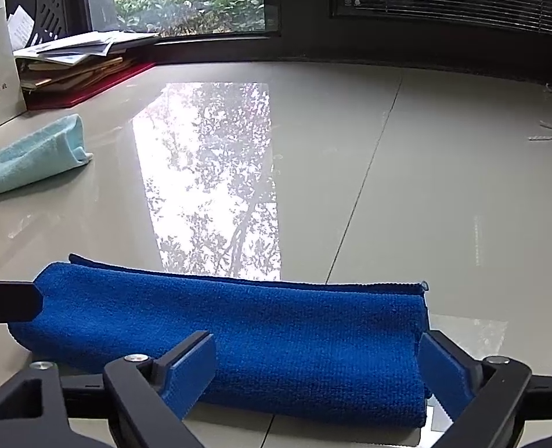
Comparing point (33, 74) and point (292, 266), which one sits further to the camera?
point (33, 74)

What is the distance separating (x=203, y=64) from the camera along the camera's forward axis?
942mm

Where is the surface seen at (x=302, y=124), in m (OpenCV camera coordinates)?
(0.034, -0.130, 0.561)

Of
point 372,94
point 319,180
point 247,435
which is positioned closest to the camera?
point 247,435

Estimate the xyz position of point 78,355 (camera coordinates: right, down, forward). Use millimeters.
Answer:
(-116, 75, 227)

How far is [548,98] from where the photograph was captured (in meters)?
0.641

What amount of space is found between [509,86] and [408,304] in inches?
25.52

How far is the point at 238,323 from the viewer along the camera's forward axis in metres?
0.245

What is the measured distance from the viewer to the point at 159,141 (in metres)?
0.553

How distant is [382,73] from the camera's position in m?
0.774

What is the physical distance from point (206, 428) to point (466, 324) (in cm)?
16.8

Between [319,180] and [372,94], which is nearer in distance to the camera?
[319,180]

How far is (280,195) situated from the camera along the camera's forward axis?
0.408 metres

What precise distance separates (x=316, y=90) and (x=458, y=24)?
1.101 ft

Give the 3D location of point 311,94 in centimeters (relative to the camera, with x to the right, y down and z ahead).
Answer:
(5.5, -20.8, 67.5)

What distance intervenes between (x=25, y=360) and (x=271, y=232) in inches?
8.48

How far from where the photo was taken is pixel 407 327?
0.228 meters

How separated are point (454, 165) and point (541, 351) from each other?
0.261 m

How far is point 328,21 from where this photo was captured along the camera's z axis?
2.708 ft

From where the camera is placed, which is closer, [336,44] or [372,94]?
[372,94]

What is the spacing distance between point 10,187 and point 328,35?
67.0 centimetres

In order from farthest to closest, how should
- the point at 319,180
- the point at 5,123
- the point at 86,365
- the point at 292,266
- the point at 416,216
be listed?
the point at 5,123 → the point at 319,180 → the point at 416,216 → the point at 292,266 → the point at 86,365

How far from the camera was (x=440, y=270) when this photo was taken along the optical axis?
0.978ft
